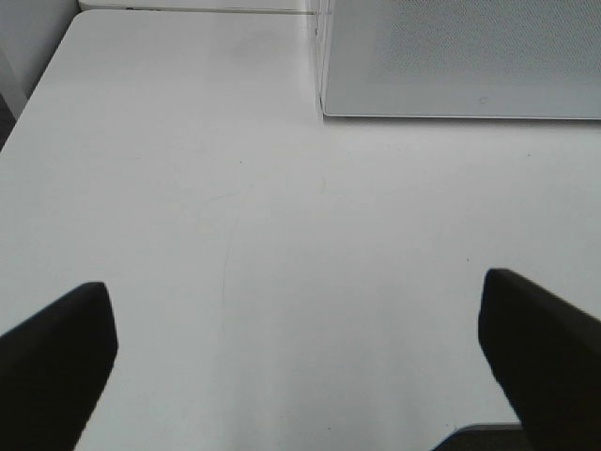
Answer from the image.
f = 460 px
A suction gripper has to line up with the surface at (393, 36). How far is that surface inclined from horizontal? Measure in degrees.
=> 89
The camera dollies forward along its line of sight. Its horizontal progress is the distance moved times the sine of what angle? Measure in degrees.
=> 37
